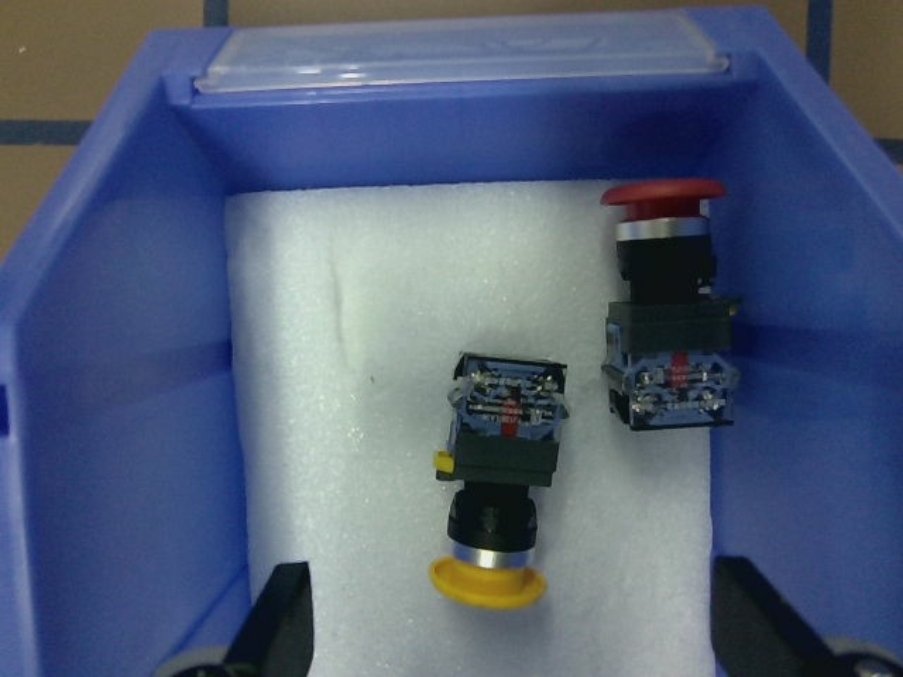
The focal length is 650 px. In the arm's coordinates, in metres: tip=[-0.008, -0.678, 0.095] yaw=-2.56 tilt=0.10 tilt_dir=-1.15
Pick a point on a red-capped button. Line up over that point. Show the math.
Red-capped button: pixel (663, 198)
Spot straight below the gripper: (493, 517)
Error right in the image ≈ 0.055 m
Error up in the image ≈ 0.100 m
Image right, in the arm's axes = (cos(yaw), sin(yaw)) = (cos(-2.56), sin(-2.56)) = (-0.836, -0.549)
Image up, in the arm's axes = (-sin(yaw), cos(yaw)) = (0.549, -0.836)
Move = error right × image right + error up × image up = 0.055 × (-0.836, -0.549) + 0.100 × (0.549, -0.836) = (0.009, -0.114) m
Target = tip + move = (-0.008, -0.678) + (0.009, -0.114) = (0.001, -0.792) m
Length of the move = √(0.009² + (-0.114)²) = 0.114 m
Lined up before the move (within 0.02 m)? 0.114 ≥ 0.02, so no
